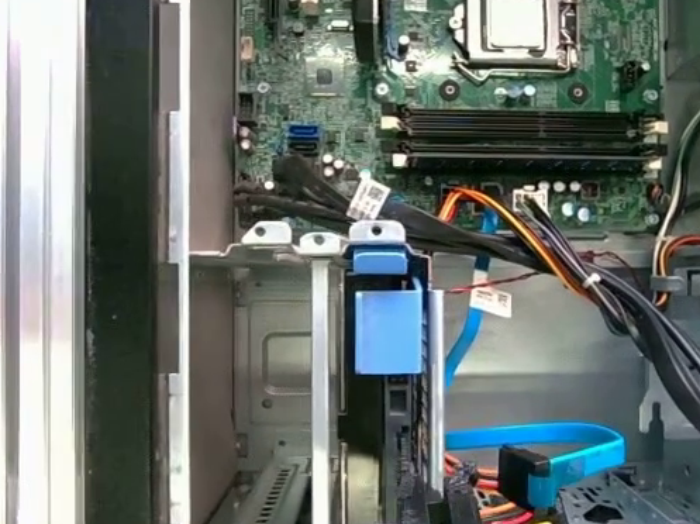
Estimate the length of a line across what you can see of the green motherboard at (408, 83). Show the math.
Real size ≈ 24.4 cm
Opposite edges: (238, 83), (661, 83)
Size in the image = 661 - 238 = 423 px
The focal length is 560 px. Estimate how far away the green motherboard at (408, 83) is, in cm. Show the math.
Distance = focal length * real size / size in the image = 560 * 24.4 / 423 = 32.3 cm
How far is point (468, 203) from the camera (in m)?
0.314
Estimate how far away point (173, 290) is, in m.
0.161
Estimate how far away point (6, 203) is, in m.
0.322
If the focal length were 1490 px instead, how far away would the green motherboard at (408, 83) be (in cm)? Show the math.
Distance = focal length * real size / size in the image = 1490 * 24.4 / 423 = 85.9 cm
